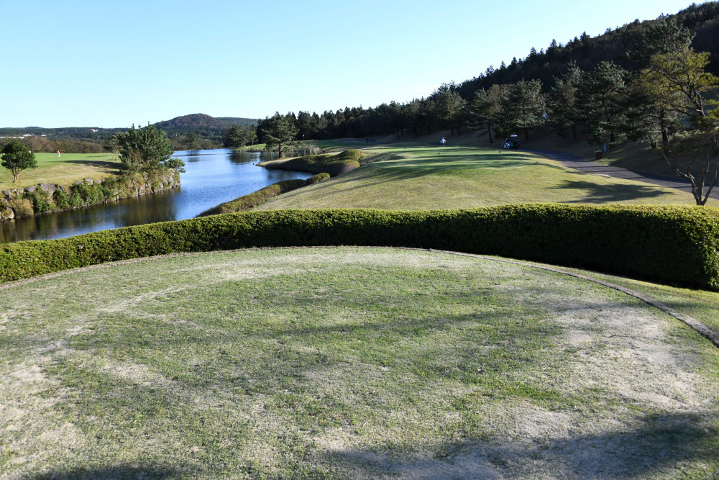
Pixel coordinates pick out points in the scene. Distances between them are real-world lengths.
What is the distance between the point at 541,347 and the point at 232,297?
4.89 meters

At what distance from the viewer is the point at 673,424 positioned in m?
3.90

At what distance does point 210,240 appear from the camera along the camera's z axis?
12617mm

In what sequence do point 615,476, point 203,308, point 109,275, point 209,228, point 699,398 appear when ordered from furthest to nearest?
1. point 209,228
2. point 109,275
3. point 203,308
4. point 699,398
5. point 615,476

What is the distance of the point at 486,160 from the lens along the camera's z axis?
108 feet

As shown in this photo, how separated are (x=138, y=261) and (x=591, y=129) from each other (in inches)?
1773

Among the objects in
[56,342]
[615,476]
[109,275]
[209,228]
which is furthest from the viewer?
[209,228]

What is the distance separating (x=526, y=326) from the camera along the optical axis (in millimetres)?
6047

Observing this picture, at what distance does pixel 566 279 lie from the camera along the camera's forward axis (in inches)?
328

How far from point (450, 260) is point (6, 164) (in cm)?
3965

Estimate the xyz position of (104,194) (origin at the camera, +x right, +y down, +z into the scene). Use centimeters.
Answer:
(-2341, -416, 4075)

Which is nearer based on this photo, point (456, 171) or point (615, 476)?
point (615, 476)

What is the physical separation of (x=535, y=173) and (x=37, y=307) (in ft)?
83.9

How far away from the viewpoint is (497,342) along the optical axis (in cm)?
558

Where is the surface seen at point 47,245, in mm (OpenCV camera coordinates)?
(-7508, 138, 10664)

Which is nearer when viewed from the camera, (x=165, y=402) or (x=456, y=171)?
(x=165, y=402)

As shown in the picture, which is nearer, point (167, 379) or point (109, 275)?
point (167, 379)

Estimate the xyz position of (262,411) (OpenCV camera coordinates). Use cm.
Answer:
(-92, 162, 417)

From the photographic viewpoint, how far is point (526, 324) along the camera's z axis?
6094 millimetres

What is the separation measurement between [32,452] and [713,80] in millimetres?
30220

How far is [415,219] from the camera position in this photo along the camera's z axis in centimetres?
1248

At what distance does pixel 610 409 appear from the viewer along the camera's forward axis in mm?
4145

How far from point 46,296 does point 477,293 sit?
25.7 ft
